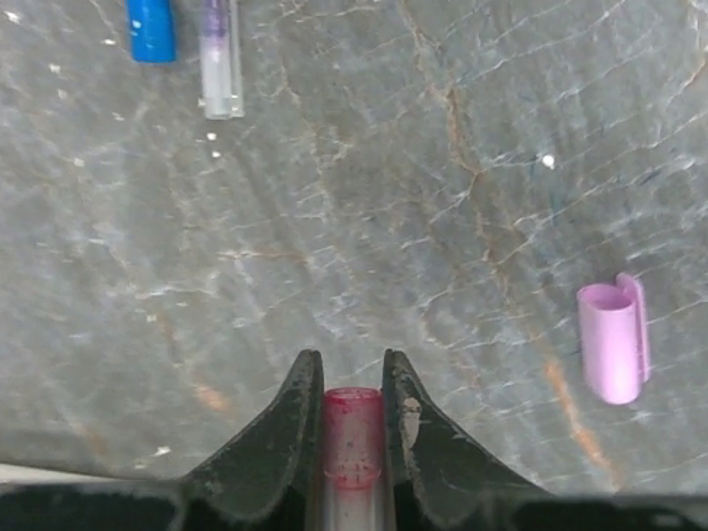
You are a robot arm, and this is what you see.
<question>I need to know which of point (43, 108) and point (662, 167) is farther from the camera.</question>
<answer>The more distant is point (43, 108).</answer>
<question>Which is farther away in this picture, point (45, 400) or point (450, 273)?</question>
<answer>My answer is point (45, 400).</answer>
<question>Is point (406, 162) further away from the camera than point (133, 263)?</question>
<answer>No</answer>
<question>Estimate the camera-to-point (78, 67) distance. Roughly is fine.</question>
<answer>27 centimeters from the camera.</answer>
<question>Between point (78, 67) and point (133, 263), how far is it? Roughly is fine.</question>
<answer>9 centimeters or so.</answer>
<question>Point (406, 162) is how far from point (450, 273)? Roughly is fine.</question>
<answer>roughly 5 centimeters</answer>
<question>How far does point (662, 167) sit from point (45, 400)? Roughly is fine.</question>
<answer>It's about 34 centimeters.</answer>
